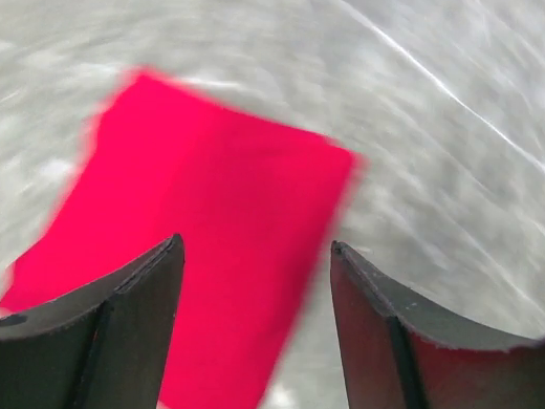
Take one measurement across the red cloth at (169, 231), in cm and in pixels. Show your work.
Real size ≈ 21.1 cm
Edges: (77, 179), (300, 305)
Apparent size = √((300 - 77)² + (305 - 179)²) = 256 px
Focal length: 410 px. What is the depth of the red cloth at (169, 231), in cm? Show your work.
Distance from the camera = focal length × real size / apparent size = 410 × 21.1 / 256 = 33.8 cm
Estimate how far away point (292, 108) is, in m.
0.339
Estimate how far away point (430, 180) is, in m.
0.309
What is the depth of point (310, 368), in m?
0.288
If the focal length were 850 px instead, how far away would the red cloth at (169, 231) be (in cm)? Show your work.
Distance from the camera = focal length × real size / apparent size = 850 × 21.1 / 256 = 70.1 cm
